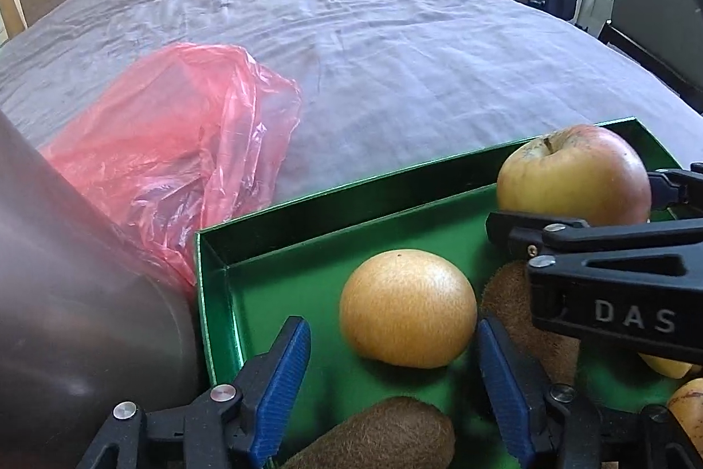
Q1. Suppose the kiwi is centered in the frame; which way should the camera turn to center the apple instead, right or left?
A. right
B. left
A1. A

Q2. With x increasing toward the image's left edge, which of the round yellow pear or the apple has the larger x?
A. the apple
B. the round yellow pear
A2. B

